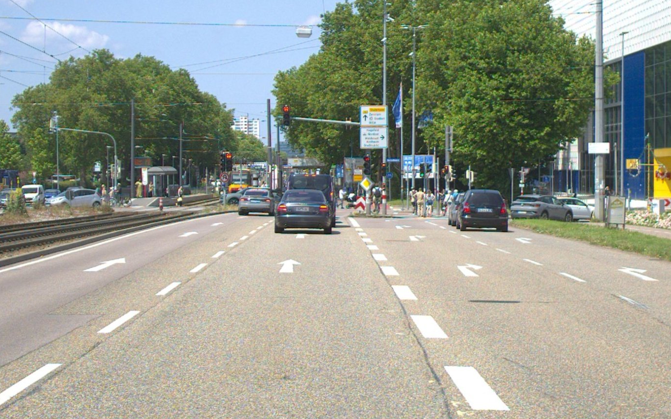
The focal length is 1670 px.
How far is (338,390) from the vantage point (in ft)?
40.8

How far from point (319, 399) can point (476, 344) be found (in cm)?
487

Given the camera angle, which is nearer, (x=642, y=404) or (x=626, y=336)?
(x=642, y=404)

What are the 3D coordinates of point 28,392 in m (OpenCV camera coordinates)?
(-2.23, 1.32, 12.12)

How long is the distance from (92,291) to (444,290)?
203 inches

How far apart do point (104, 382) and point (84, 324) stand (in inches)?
208

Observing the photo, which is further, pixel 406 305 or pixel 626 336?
pixel 406 305

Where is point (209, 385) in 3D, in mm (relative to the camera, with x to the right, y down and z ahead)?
(-954, 1325, 12658)

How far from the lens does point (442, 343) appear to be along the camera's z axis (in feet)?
53.7

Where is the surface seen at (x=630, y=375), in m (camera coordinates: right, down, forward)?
(2.47, 1.39, 14.00)

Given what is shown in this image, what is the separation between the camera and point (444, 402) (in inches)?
468

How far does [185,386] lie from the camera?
12616 millimetres

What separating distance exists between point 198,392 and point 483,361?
346cm

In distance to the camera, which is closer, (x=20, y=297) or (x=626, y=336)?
(x=626, y=336)

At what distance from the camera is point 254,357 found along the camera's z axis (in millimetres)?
14815

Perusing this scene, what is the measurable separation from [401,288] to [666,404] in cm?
1277

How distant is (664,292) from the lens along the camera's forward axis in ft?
83.2

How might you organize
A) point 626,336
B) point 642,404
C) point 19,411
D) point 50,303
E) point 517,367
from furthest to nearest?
1. point 50,303
2. point 626,336
3. point 517,367
4. point 642,404
5. point 19,411

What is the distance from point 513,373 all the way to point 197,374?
2.63 m

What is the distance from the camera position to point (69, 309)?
65.8 ft

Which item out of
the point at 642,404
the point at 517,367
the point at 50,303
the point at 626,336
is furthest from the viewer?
the point at 50,303

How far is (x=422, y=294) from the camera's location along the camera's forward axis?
928 inches

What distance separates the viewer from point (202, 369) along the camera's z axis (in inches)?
543
